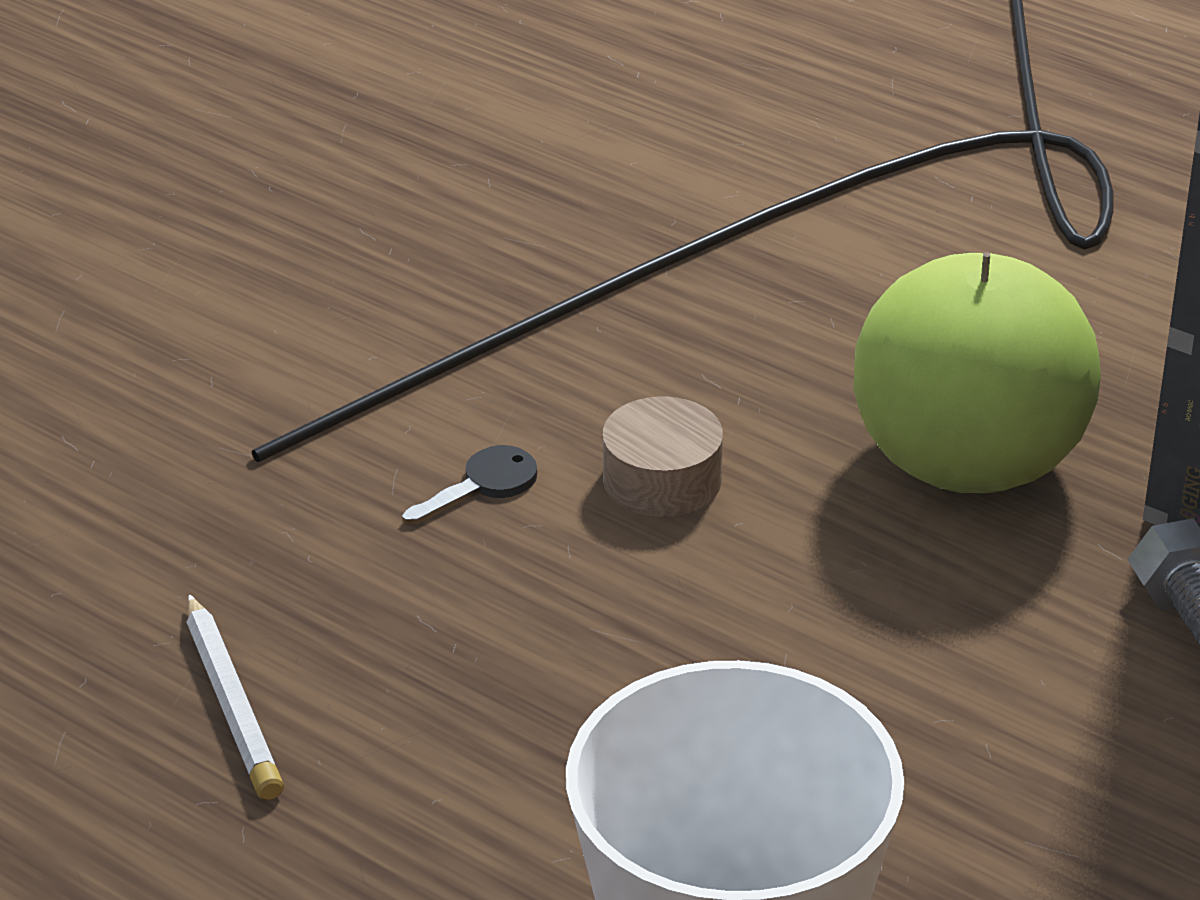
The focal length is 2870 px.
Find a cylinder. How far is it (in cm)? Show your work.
Location: (662, 456)
Edges: (603, 457), (721, 457)
Size in the image = 721 − 603 = 118 px
Real size ≈ 4.0 cm
Distance = focal length × real size ÷ size in the image = 2870 × 4.0 ÷ 118 = 97.3 cm
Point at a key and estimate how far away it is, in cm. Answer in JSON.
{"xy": [482, 478], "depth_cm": 97.9}
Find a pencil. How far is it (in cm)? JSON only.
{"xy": [234, 702], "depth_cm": 88.6}
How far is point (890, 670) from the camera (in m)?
0.91
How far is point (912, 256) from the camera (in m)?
1.09
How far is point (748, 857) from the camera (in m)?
0.82
